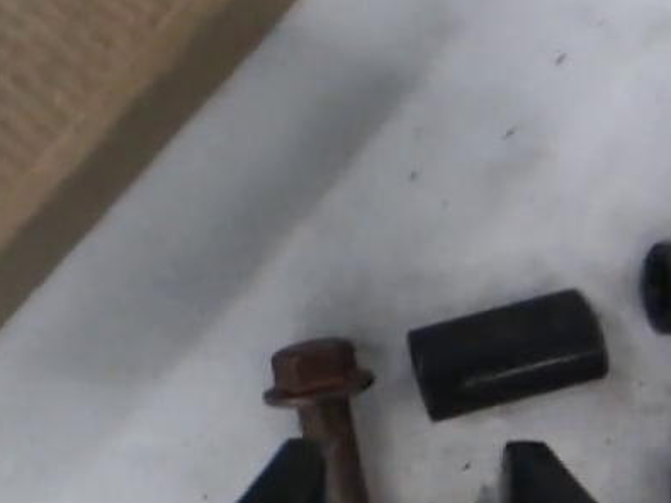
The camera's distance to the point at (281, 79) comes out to 17 cm.
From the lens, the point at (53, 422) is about 16 cm away.
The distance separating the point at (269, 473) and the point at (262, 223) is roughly 7 cm.
